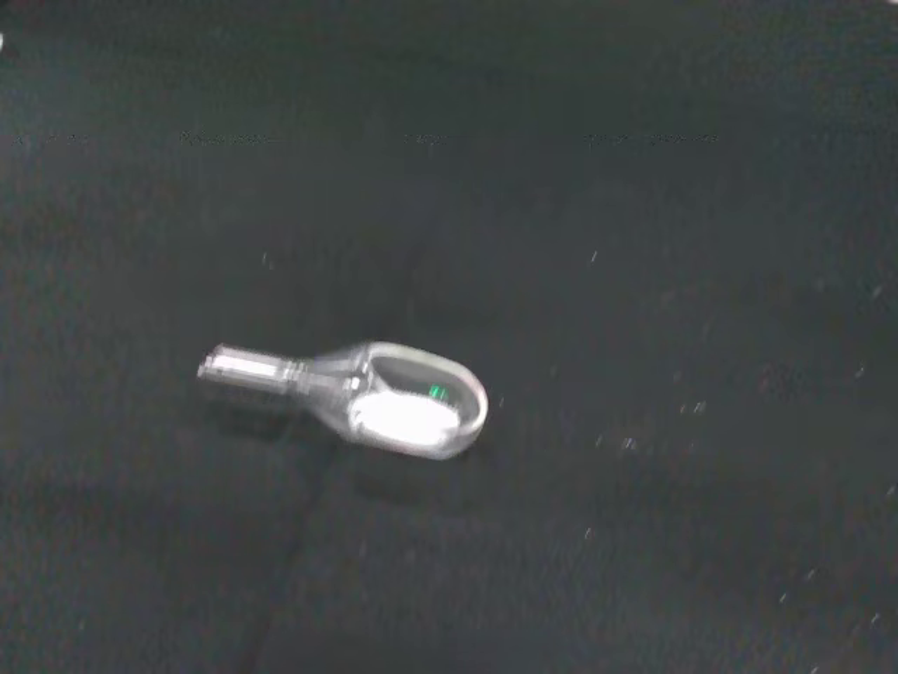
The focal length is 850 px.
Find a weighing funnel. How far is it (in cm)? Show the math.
Position in the image: (352, 400)
Edges: (205, 358), (486, 417)
Apparent size = sqrt((486 - 205)**2 + (417 - 358)**2) = 287 px
True size ~ 11.0 cm
Distance from the camera = focal length * true size / apparent size = 850 * 11.0 / 287 = 32.6 cm
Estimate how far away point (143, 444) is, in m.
0.307
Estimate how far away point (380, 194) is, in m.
0.459
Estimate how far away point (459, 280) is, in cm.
40.3
